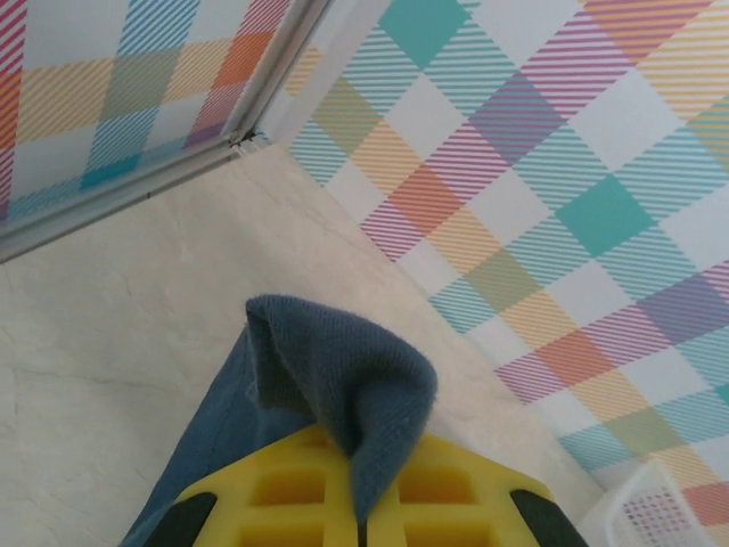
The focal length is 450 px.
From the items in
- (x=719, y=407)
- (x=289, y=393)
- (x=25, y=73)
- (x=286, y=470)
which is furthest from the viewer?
(x=719, y=407)

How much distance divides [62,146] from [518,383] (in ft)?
2.447

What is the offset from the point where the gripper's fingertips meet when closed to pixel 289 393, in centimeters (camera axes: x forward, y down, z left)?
(0.5, -0.9, 1.6)

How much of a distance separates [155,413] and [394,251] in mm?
452

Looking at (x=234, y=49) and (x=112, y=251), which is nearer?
(x=112, y=251)

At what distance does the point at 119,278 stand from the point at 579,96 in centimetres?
56.6

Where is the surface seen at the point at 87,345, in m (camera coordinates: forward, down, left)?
(0.427, 0.068, 0.261)

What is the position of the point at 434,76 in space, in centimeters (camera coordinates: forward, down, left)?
(59.0, -26.3, -10.2)

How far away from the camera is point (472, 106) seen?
1.930ft

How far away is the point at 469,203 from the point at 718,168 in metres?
0.290

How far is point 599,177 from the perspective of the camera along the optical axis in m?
0.563

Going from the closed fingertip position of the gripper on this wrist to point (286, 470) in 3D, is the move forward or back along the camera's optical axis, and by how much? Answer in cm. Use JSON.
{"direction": "back", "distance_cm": 2.2}

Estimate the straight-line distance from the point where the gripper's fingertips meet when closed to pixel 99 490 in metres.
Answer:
0.390

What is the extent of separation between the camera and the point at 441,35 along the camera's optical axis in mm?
562

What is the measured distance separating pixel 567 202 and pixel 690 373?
0.314 m

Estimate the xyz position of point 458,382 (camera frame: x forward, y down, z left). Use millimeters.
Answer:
(713, 171, -160)

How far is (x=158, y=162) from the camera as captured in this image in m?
0.632

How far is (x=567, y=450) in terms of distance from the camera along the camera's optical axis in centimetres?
80.0

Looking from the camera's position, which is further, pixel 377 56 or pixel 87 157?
pixel 377 56

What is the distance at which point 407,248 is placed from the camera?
0.745 metres

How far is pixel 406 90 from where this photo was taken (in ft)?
2.020

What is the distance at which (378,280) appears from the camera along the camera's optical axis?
0.722m

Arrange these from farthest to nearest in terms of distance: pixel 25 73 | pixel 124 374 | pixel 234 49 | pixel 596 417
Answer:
1. pixel 596 417
2. pixel 234 49
3. pixel 124 374
4. pixel 25 73

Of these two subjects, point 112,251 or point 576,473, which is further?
point 576,473

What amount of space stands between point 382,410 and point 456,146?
0.601 m

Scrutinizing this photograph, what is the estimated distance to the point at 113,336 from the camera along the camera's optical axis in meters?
0.445

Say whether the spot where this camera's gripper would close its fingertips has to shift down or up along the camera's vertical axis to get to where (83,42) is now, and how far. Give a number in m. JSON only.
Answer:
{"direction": "up", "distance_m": 0.231}
